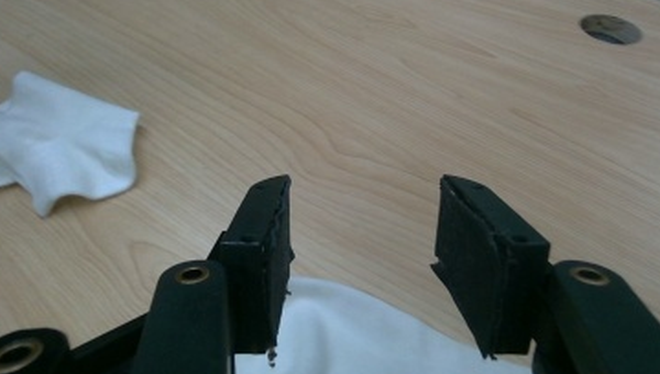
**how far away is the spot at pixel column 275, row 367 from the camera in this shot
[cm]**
Around 16.4cm

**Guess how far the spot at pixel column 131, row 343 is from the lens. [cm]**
Around 6.5cm

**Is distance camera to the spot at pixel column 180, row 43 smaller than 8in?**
No

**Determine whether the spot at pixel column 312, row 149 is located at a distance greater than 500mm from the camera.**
No

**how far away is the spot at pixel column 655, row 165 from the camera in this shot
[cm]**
Around 24.0cm

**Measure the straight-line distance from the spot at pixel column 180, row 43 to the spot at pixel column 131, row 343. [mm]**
Around 311mm

